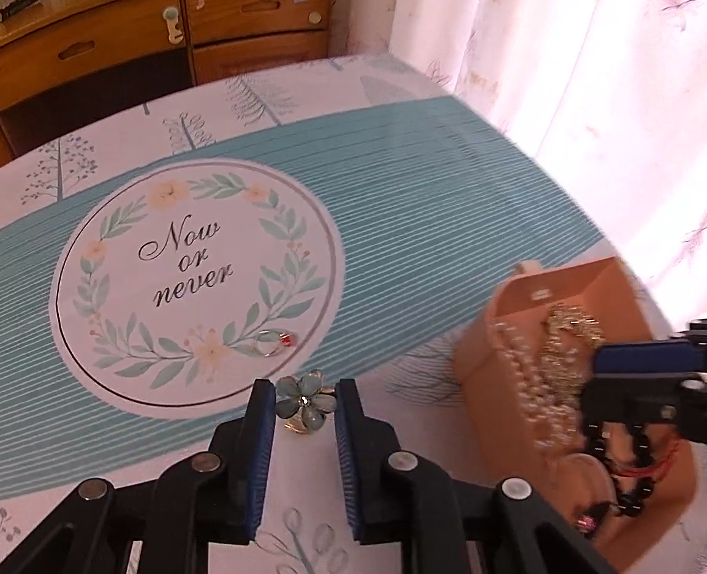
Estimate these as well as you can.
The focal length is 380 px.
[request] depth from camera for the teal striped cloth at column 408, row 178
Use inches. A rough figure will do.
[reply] Around 12 inches.
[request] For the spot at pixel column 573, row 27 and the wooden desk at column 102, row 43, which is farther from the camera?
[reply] Looks like the wooden desk at column 102, row 43.
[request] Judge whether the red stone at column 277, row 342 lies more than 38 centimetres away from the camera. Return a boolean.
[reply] False
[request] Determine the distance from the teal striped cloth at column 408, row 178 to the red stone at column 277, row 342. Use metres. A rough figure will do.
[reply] 0.17 metres
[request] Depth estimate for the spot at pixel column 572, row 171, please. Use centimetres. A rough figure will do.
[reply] 39 centimetres or so.
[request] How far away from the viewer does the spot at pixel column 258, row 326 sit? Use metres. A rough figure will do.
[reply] The depth is 0.21 metres.
